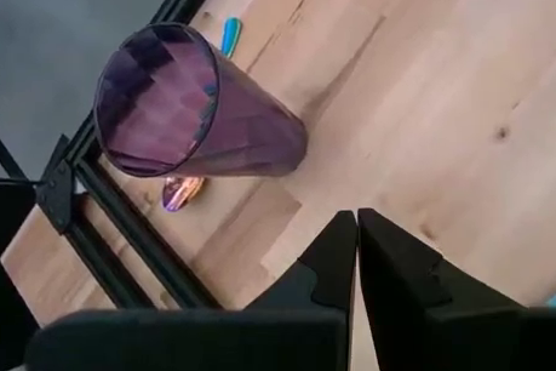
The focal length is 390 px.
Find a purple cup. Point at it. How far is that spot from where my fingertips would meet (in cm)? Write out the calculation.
Where the fingertips would meet: at (356, 227), depth ≈ 11.0 cm
Purple cup: at (189, 107), depth ≈ 29.1 cm
Forward = object depth - fingertip depth = 29.1 - 11.0 = 18.1 cm
Right of the fingertips ≈ -10.7 cm
Down from the fingertips ≈ -5.7 cm
Total distance = √(forward² + right² + down²) = √(18.1² + (-10.7)² + (-5.7)²) = 21.8 cm
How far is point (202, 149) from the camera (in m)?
0.213
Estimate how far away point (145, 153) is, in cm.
25.3
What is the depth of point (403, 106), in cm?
33.3
